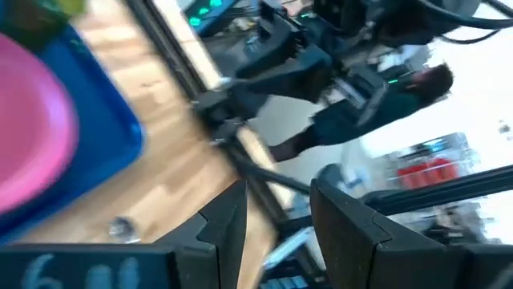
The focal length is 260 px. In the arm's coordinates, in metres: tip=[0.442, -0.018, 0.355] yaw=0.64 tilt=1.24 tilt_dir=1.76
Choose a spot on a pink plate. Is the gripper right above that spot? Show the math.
Pink plate: at (38, 119)
Going straight down, the gripper lands: below the image
Gap right in the image: about -0.073 m
Gap up in the image: about 0.195 m
Image right, in the arm's axes = (cos(yaw), sin(yaw)) = (cos(0.64), sin(0.64)) = (0.802, 0.597)
Image up, in the arm's axes = (-sin(yaw), cos(yaw)) = (-0.597, 0.802)
Move = gap right * image right + gap up * image up = -0.073 * (0.802, 0.597) + 0.195 * (-0.597, 0.802) = (-0.175, 0.113) m
New position = tip + move = (0.442, -0.018) + (-0.175, 0.113) = (0.267, 0.095) m
Length of the move = sqrt((-0.175)^2 + 0.113^2) = 0.208 m
Lined up (within 0.02 m)? 0.208 >= 0.02, so no
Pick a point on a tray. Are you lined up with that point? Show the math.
Tray: at (109, 131)
Going straight down, the gripper lands: below the image
Gap right in the image: about 0.017 m
Gap up in the image: about 0.243 m
Image right, in the arm's axes = (cos(yaw), sin(yaw)) = (cos(0.64), sin(0.64)) = (0.802, 0.597)
Image up, in the arm's axes = (-sin(yaw), cos(yaw)) = (-0.597, 0.802)
Move = gap right * image right + gap up * image up = 0.017 * (0.802, 0.597) + 0.243 * (-0.597, 0.802) = (-0.131, 0.205) m
New position = tip + move = (0.442, -0.018) + (-0.131, 0.205) = (0.311, 0.187) m
Length of the move = sqrt((-0.131)^2 + 0.205^2) = 0.243 m
Lined up (within 0.02 m)? 0.243 >= 0.02, so no
